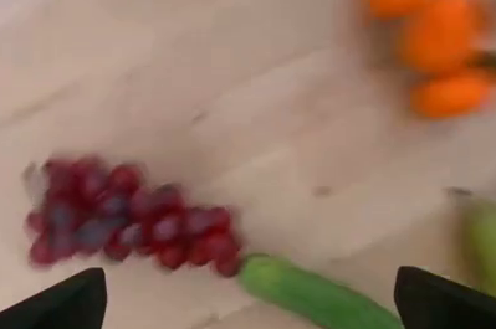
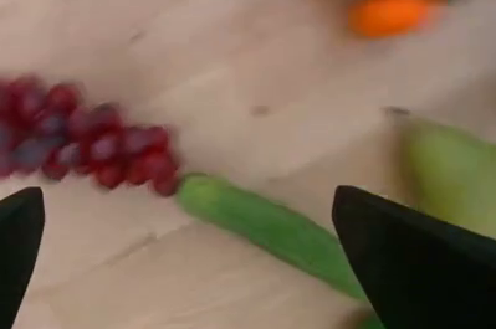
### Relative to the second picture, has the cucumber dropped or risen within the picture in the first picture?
dropped

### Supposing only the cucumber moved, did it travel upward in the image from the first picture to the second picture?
yes

